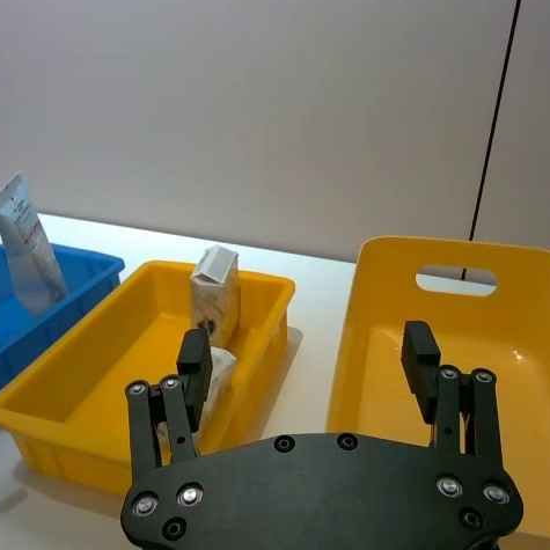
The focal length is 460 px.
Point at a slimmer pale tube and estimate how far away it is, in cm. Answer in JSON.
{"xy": [27, 242], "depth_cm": 45.0}
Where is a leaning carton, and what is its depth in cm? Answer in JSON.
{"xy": [220, 369], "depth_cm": 31.9}
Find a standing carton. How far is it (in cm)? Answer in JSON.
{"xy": [214, 293], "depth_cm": 42.0}
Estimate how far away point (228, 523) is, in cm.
10.0
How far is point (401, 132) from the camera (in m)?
0.562
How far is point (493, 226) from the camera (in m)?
0.586
